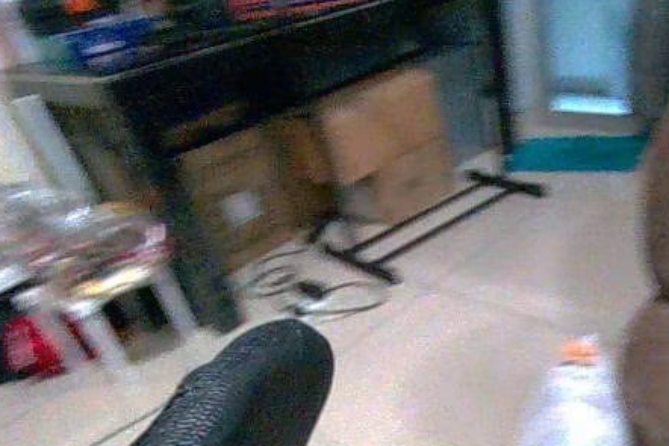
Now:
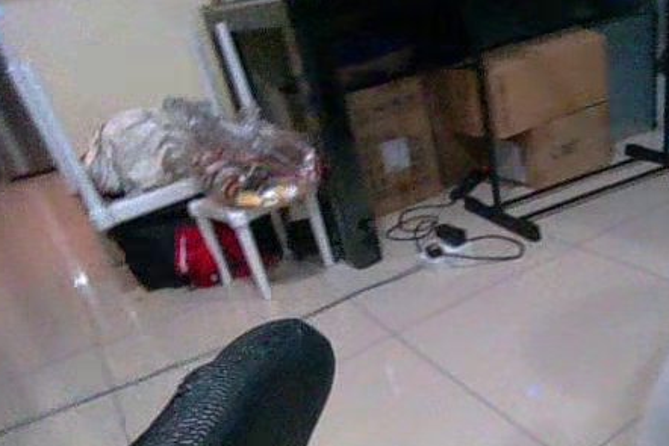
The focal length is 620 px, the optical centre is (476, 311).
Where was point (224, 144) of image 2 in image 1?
[55, 234]
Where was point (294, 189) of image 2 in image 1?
[143, 271]
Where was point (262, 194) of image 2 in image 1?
[107, 280]
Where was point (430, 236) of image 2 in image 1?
[289, 291]
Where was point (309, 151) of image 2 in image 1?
[154, 228]
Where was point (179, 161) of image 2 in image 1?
out of view
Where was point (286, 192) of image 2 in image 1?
[134, 275]
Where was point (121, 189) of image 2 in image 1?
out of view
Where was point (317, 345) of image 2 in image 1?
on the gripper
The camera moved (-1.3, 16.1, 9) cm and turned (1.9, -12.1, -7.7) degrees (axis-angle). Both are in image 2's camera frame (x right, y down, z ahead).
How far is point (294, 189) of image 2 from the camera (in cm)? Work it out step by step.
Same point in image 1: (143, 271)
Lens distortion: small
Corrected for the turn = (143, 271) rotated by (-1.9, 12.1, 7.7) degrees = (303, 262)
Parallax in y = 262 − 189 = 73 px
Pixels from centre = 262 − 311 = -49 px
Depth = (focal length × move down − pixels from centre × move ahead) ÷ parallax = (620 × 16.1 − (-49) × 9) ÷ 73 = (9982 − (-441)) ÷ 73 = 10423 ÷ 73 = 142.8 cm
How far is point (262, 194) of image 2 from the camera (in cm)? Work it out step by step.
Same point in image 1: (107, 280)
Lens distortion: small
Corrected for the turn = (107, 280) rotated by (-1.9, 12.1, 7.7) degrees = (272, 266)
Parallax in y = 266 − 194 = 72 px
Pixels from centre = 266 − 311 = -45 px
Depth = (focal length × move down − pixels from centre × move ahead) ÷ parallax = (620 × 16.1 − (-45) × 9) ÷ 72 = (9982 − (-405)) ÷ 72 = 10387 ÷ 72 = 144.3 cm
